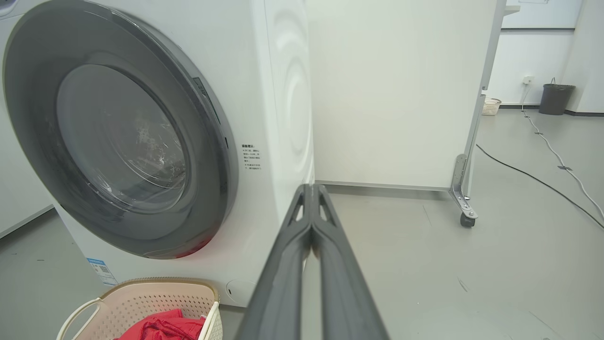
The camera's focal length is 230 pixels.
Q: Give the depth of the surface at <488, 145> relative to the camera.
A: 141.9 cm
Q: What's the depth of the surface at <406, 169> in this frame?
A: 91.1 cm
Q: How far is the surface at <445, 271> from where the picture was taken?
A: 61.5 cm
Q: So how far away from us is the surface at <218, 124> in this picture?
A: 34.1 cm
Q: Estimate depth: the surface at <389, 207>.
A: 93.6 cm
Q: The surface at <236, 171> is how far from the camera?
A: 38.5 cm
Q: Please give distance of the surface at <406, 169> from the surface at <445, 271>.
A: 42.3 cm
